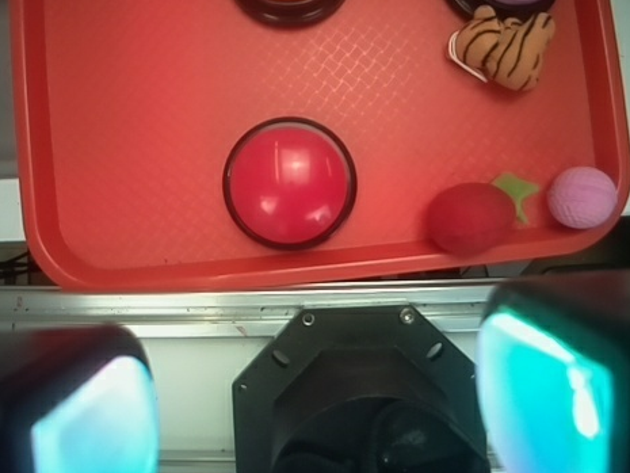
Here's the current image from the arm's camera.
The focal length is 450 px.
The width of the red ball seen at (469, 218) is 0.056 metres.
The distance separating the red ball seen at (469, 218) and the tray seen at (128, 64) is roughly 0.253 metres.
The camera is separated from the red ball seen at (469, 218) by 0.272 metres.
